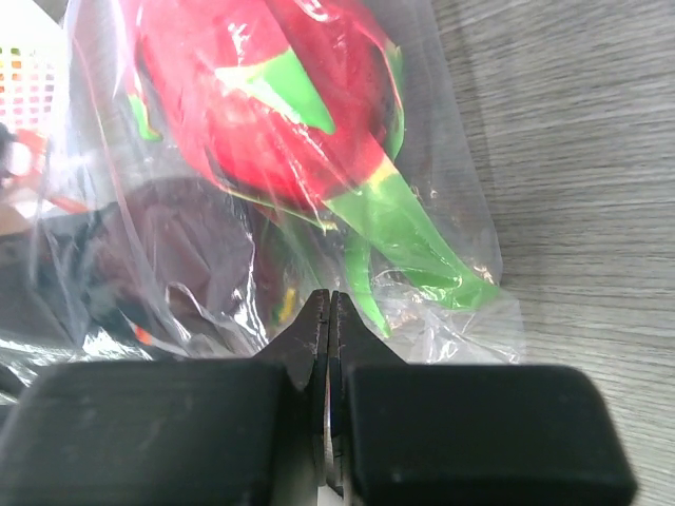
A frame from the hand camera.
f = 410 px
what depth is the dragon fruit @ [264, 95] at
That's 14.5 centimeters.
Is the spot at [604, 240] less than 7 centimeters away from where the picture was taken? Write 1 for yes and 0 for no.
0
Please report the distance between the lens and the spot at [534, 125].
That's 15.2 centimeters.
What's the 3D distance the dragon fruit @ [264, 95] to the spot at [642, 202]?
They're about 13.4 centimeters apart.
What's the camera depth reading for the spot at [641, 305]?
Maybe 14.2 centimeters.
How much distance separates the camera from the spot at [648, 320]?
The spot at [648, 320] sits about 14.2 centimeters away.
